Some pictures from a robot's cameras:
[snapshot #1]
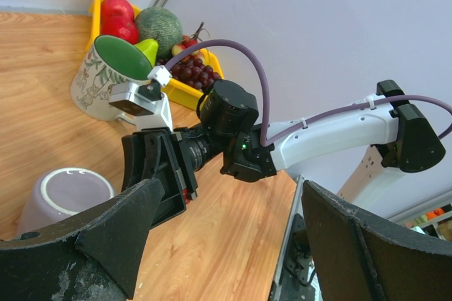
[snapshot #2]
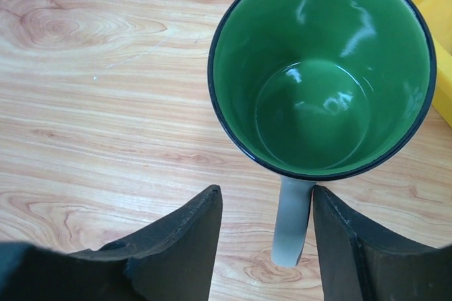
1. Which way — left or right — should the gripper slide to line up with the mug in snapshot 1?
left
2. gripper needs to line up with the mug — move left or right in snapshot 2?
right
